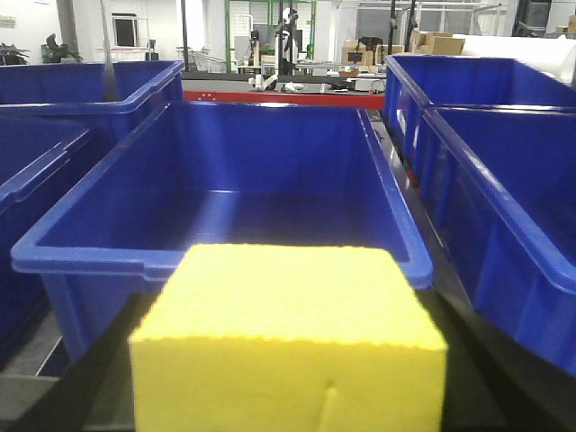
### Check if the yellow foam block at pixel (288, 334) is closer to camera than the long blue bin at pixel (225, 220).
Yes.

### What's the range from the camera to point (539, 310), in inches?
Roughly 15.2 inches.

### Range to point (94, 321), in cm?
Roughly 38.8 centimeters.

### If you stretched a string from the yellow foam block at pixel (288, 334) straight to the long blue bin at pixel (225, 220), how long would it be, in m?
Roughly 0.675 meters.

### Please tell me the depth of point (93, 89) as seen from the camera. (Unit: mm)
Roughly 960 millimeters.

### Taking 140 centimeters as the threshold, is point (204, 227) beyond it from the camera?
No.

